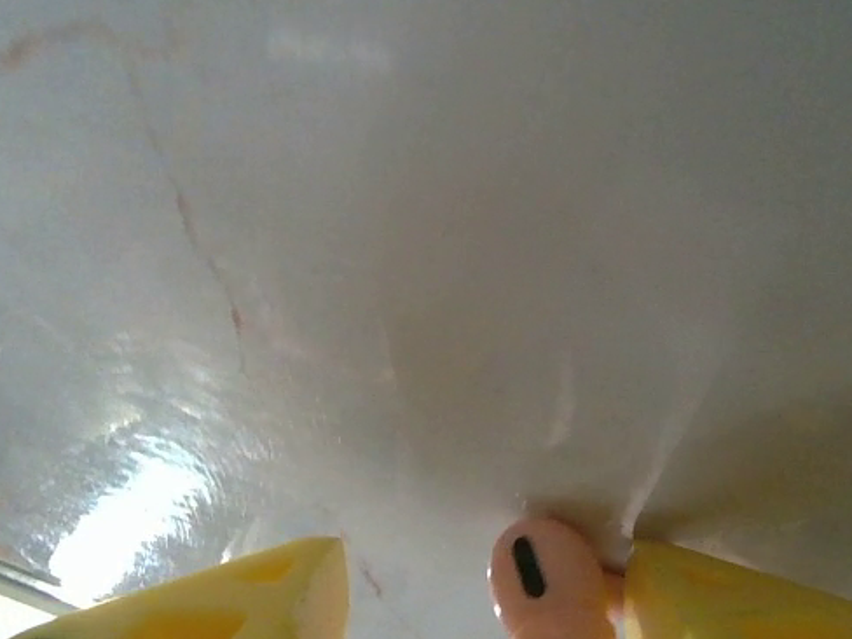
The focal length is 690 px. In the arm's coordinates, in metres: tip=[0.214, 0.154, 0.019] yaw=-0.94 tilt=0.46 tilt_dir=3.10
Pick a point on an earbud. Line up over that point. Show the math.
Earbud: pixel (549, 604)
Going straight down, the gripper lands at: (488, 563)
Error right in the image ~ 0.009 m
Error up in the image ~ 0.009 m (measured parallel to the ground, though from here the point appears below the landing spot)
Image right, in the arm's axes = (cos(yaw), sin(yaw)) = (cos(-0.94), sin(-0.94)) = (0.590, -0.808)
Image up, in the arm's axes = (-sin(yaw), cos(yaw)) = (0.808, 0.590)
Move = error right * image right + error up * image up = 0.009 * (0.590, -0.808) + 0.009 * (0.808, 0.590) = (0.013, -0.002) m
New position = tip + move = (0.214, 0.154) + (0.013, -0.002) = (0.227, 0.152) m
Length of the move = sqrt(0.013**2 + (-0.002)**2) = 0.013 m
Lined up before moving (within 0.02 m)? 0.013 < 0.02, so yes
